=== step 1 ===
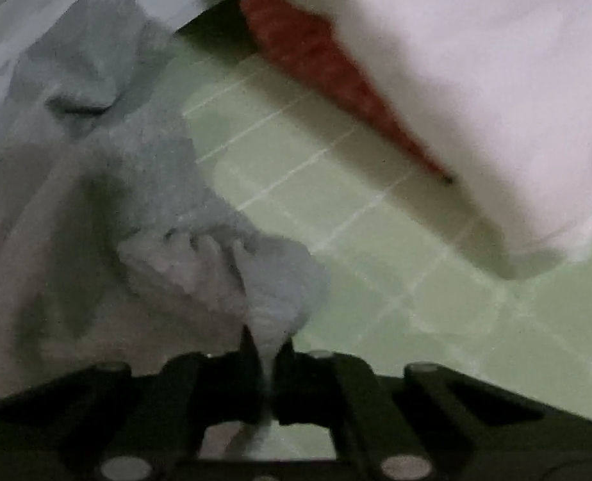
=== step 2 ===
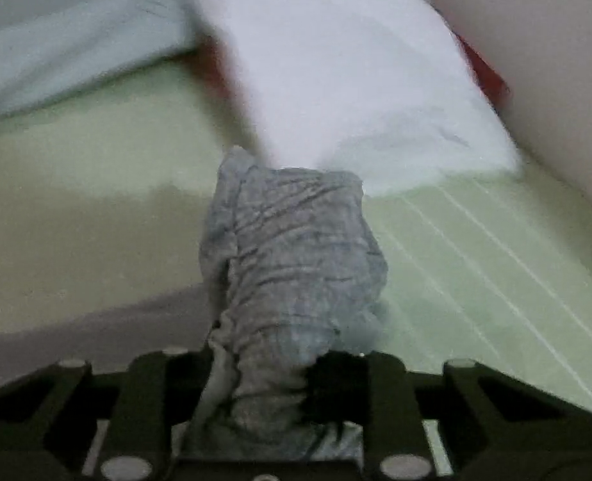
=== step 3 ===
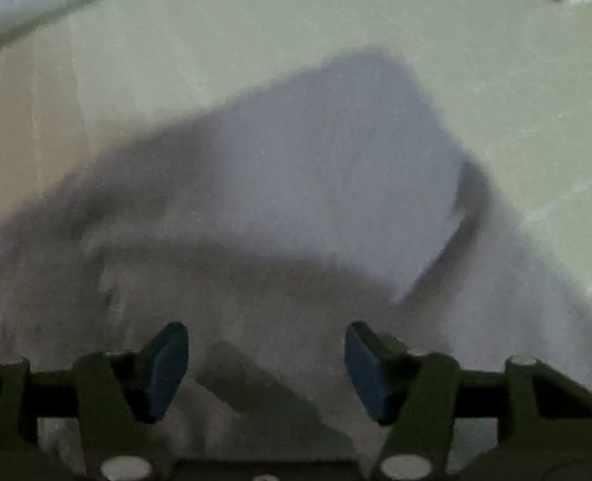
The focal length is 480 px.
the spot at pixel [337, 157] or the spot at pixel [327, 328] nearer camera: The spot at pixel [327, 328].
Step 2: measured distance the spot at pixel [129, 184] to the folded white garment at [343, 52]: 0.20 m.
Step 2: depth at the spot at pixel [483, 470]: 0.05 m.
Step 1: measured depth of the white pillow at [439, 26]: 0.18 m.
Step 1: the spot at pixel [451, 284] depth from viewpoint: 0.21 m.
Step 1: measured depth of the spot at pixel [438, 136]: 0.19 m.
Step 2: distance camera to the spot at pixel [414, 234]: 0.34 m.
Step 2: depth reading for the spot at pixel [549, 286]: 0.31 m.
